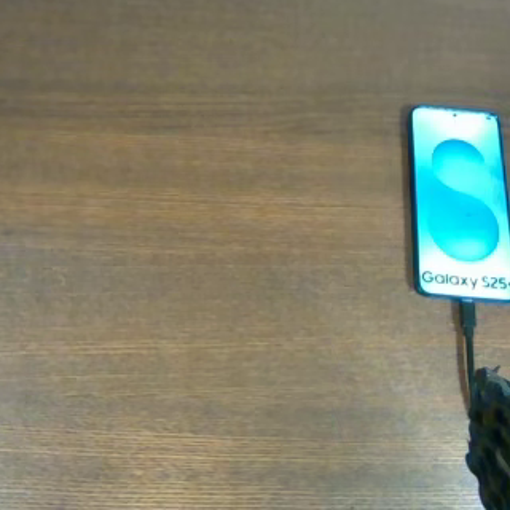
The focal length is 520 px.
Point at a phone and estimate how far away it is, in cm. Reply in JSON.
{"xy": [464, 255], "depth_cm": 37.9}
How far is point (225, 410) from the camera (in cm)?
34.0
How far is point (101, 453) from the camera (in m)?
0.325
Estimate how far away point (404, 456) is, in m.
0.339
